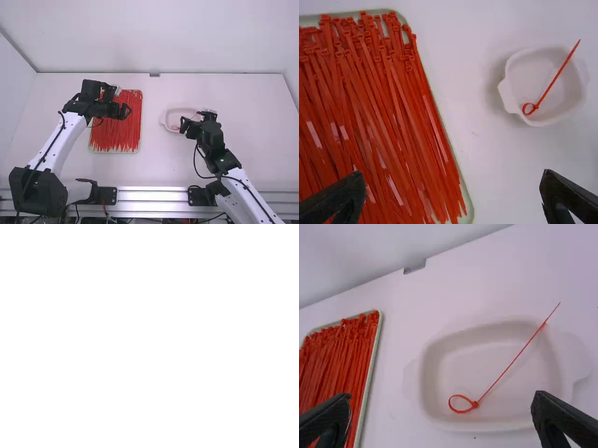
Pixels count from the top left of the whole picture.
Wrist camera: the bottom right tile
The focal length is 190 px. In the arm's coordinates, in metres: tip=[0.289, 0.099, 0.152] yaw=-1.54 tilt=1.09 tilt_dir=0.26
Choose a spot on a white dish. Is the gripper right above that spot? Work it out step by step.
White dish: pixel (500, 421)
Spot straight below the gripper: (503, 436)
Error right in the picture ≈ 0.001 m
Error up in the picture ≈ 0.014 m
Picture right, in the arm's axes = (cos(yaw), sin(yaw)) = (cos(-1.54), sin(-1.54)) = (0.031, -1.000)
Picture up, in the arm's axes = (-sin(yaw), cos(yaw)) = (1.000, 0.031)
Move = error right * picture right + error up * picture up = 0.001 * (0.031, -1.000) + 0.014 * (1.000, 0.031) = (0.014, -0.001) m
New position = tip + move = (0.289, 0.099) + (0.014, -0.001) = (0.303, 0.098) m
Length of the move = sqrt(0.014^2 + (-0.001)^2) = 0.014 m
Lined up (within 0.02 m)? 0.014 < 0.02, so yes
